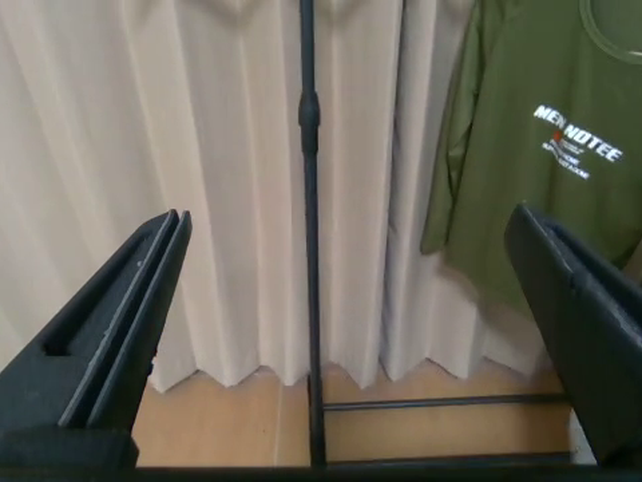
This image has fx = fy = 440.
Can you tell how far the spot at pixel 3,351 is from the camera (cm)? Leave out the unit.
Answer: 129.6
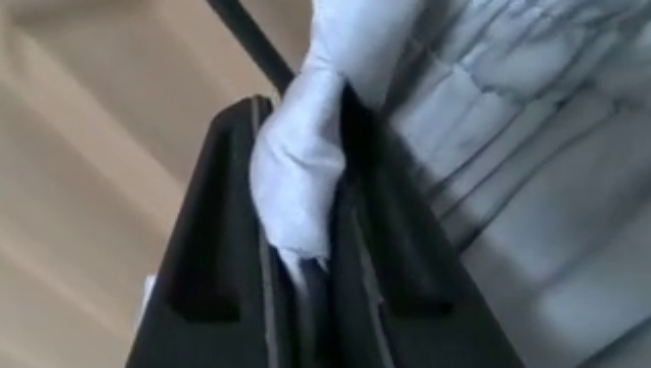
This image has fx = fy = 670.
Can you tell how far the spot at pixel 117,70 is from the camera (cm)? Leave out the unit.
Answer: 72.0
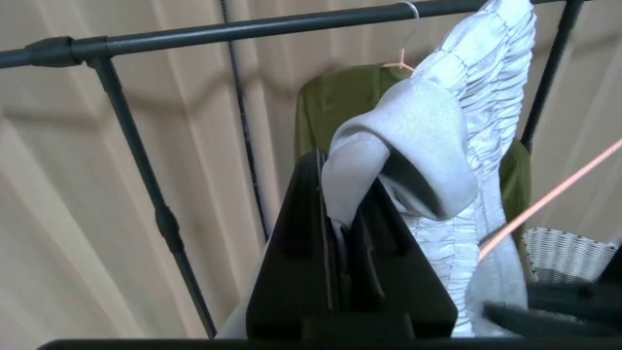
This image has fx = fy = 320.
Can you tell how far the spot at pixel 46,307 is from the camera (cm)? Leave out the unit.
Answer: 89.4
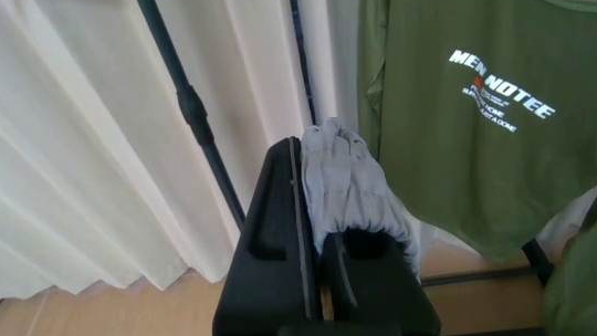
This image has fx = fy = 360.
Can you tell how far the spot at pixel 0,244 is from the camera (cm)? Leave out the unit.
Answer: 113.3
